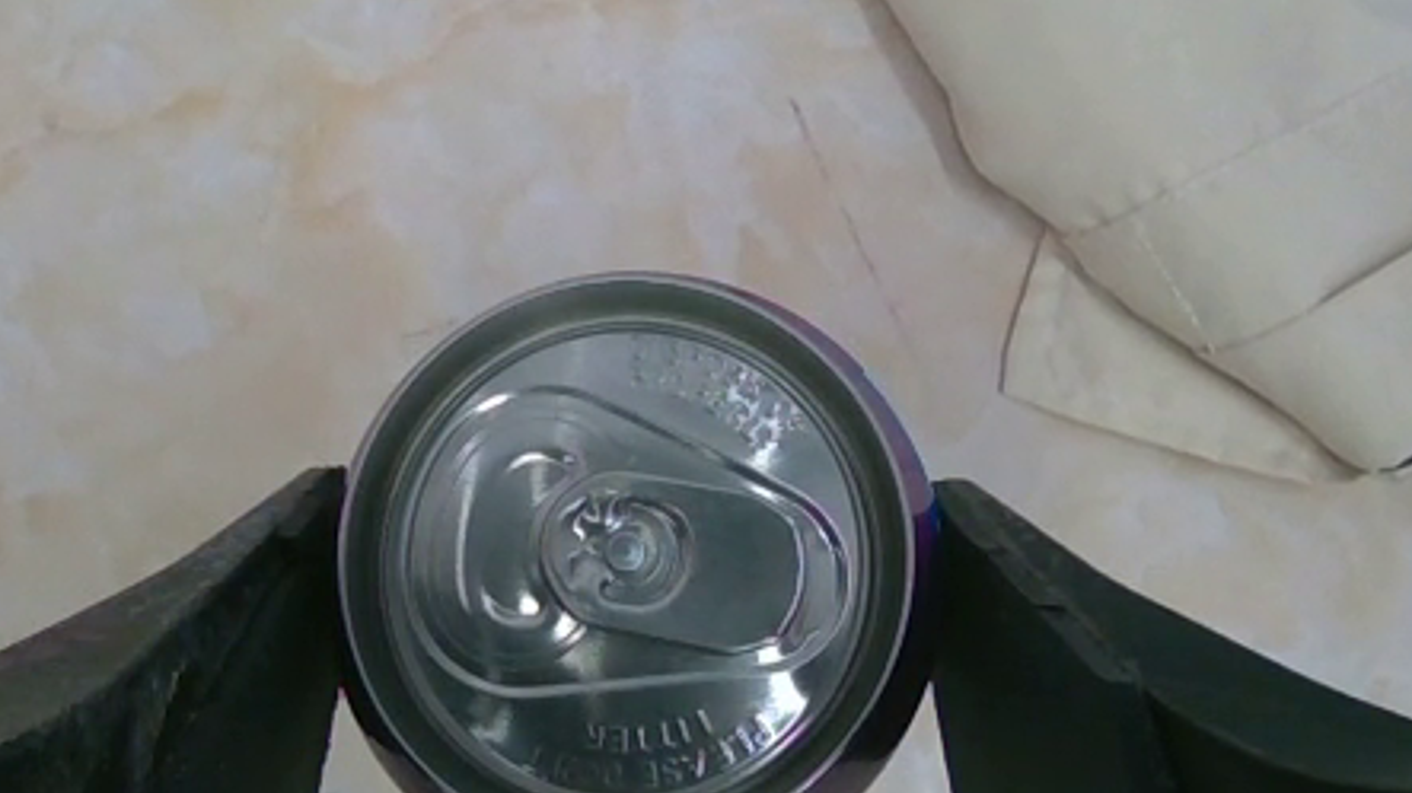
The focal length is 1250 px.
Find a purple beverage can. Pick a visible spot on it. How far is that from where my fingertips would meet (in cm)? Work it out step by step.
Where the fingertips would meet: at (650, 521), depth ≈ 14.9 cm
Purple beverage can: at (642, 514), depth ≈ 11.7 cm
Ahead = object depth − fingertip depth = 11.7 − 14.9 = -3.2 cm
Right of the fingertips ≈ 0.0 cm
Down from the fingertips ≈ -0.5 cm
Straight-line distance = √(ahead² + right² + down²) = √((-3.2)² + 0.0² + (-0.5)²) = 3.2 cm
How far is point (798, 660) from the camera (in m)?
0.115
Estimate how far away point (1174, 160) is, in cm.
24.7
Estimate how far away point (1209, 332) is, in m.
0.251
